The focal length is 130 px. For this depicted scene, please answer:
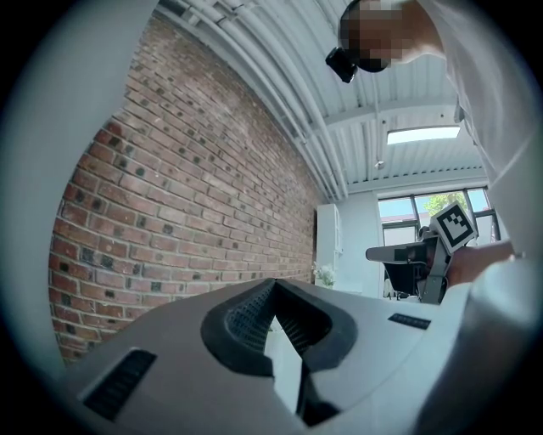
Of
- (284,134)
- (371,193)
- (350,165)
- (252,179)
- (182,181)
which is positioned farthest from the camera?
(371,193)

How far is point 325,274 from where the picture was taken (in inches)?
35.41

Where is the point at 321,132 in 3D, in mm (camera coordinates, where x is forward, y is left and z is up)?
(1308, -594, 995)

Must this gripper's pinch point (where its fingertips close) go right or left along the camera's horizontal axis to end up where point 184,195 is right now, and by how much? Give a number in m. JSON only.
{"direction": "left", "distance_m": 0.391}

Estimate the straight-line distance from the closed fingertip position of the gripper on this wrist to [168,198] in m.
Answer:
0.556

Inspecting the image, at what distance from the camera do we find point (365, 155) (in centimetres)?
192.9

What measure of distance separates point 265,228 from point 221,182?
0.446 metres

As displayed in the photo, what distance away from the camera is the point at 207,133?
1.928 ft

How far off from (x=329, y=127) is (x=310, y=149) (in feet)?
1.269

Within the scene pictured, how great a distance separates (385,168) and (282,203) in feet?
8.546

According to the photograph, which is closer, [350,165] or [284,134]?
[284,134]

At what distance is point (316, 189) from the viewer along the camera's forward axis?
2.156m

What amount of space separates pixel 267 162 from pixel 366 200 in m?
2.619

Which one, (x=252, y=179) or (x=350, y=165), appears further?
(x=350, y=165)

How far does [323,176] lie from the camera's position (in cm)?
212.5

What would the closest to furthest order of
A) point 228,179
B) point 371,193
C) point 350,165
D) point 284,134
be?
point 228,179 → point 284,134 → point 350,165 → point 371,193

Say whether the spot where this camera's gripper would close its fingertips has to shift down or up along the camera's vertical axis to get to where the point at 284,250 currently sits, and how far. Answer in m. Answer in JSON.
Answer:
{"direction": "down", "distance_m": 0.252}

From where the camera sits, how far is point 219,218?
0.635 meters

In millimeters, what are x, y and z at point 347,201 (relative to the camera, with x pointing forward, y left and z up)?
(2712, -1748, 329)

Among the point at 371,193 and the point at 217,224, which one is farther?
the point at 371,193

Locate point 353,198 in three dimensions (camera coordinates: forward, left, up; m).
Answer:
(2.665, -1.883, 0.407)

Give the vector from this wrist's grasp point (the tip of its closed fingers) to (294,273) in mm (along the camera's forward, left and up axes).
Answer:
(1125, -227, -540)

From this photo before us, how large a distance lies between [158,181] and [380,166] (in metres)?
2.724

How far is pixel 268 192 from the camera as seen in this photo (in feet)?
3.281

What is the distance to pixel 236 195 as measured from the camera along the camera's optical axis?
74.0 cm

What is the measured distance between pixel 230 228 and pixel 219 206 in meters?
0.135

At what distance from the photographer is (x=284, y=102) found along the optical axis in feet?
3.424
